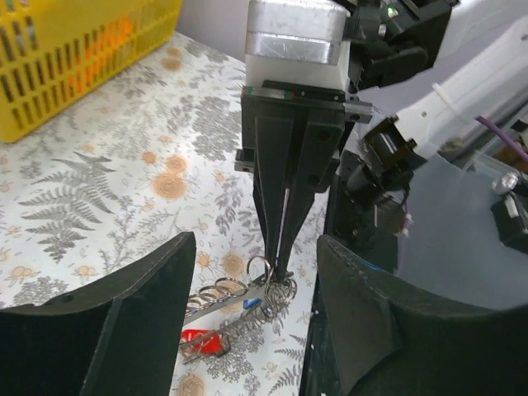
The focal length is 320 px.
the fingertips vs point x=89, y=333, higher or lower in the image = higher
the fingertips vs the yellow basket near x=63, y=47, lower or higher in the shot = lower
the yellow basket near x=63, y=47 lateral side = left
